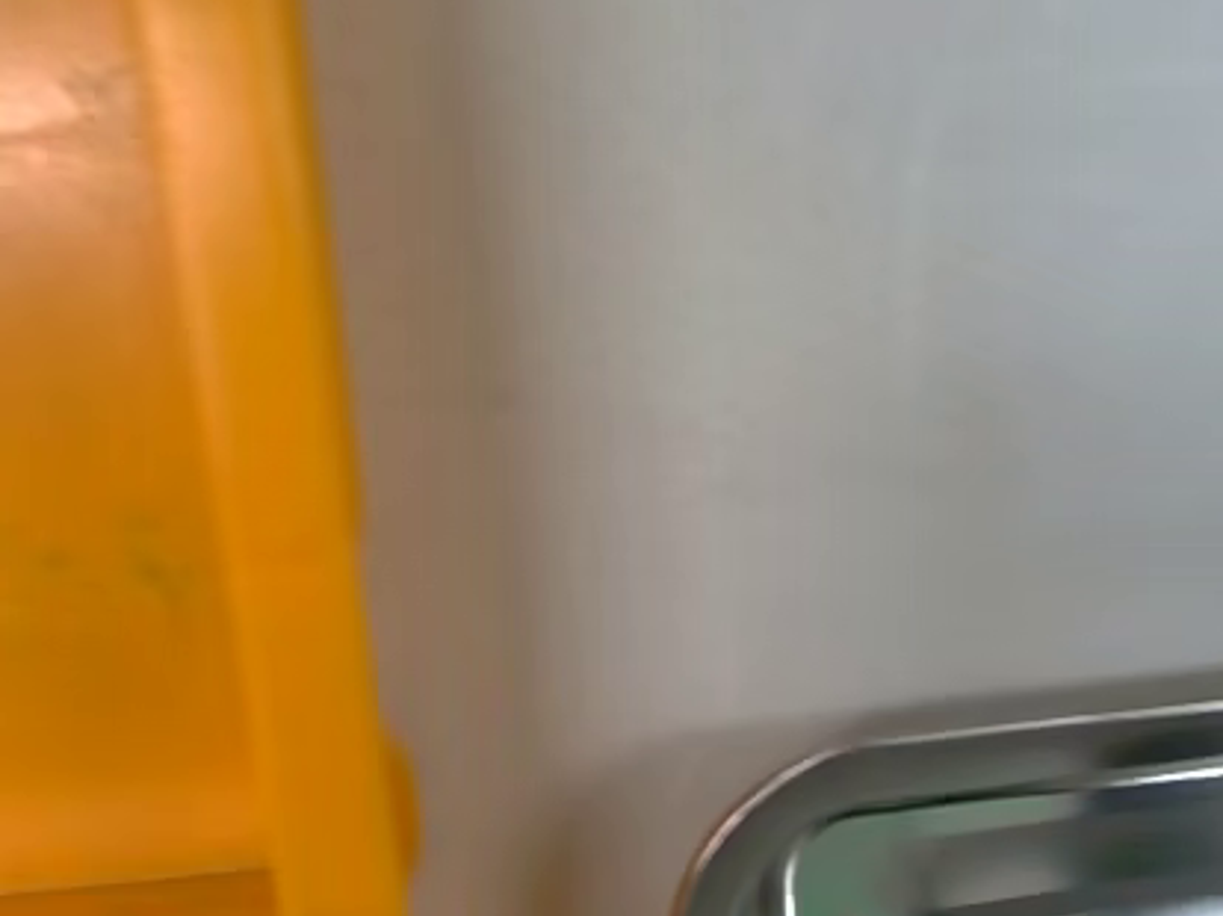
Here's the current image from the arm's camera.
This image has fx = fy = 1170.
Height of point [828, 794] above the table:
3.1 centimeters.
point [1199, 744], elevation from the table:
3.0 centimeters.
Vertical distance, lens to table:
21.2 centimeters.
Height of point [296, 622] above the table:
6.9 centimeters.
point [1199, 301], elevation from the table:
0.0 centimeters.
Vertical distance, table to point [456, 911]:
0.0 centimeters.
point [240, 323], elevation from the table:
6.9 centimeters.
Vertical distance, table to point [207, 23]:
6.9 centimeters.
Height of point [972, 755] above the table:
3.2 centimeters.
